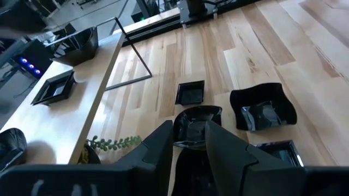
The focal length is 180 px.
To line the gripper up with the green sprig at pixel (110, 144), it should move 16.3cm left and 17.9cm down.
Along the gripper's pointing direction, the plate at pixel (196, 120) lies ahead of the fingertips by 21.5cm.
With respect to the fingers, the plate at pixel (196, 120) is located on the right.
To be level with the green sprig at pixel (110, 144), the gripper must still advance 24.9cm.
